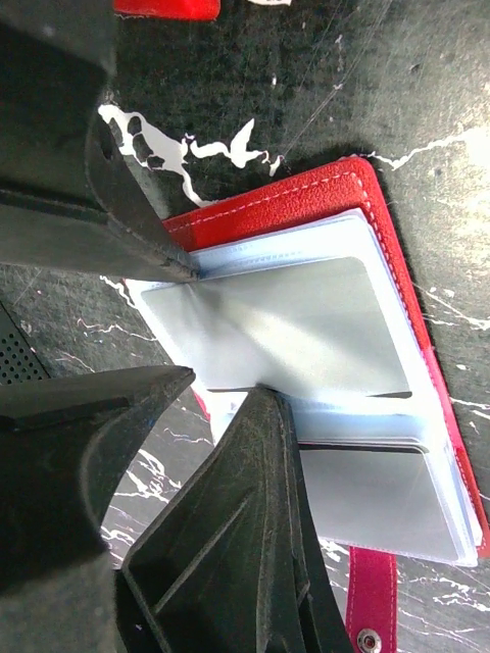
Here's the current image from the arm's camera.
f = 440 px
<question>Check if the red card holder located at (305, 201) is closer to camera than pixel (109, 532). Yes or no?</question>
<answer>yes</answer>
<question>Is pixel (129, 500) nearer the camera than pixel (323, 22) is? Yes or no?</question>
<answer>no</answer>
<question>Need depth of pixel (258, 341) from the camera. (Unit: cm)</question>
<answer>about 15.0 cm</answer>
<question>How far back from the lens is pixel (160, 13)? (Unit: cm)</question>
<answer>about 7.9 cm</answer>
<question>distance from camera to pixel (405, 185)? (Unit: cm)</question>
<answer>about 10.8 cm</answer>
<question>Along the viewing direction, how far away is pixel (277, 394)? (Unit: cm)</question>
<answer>about 16.0 cm</answer>
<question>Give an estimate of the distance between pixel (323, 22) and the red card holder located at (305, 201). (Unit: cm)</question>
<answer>about 3.9 cm</answer>
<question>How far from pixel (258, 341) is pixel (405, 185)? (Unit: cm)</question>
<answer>about 6.7 cm</answer>
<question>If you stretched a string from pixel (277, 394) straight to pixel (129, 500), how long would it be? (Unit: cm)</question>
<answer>about 20.5 cm</answer>
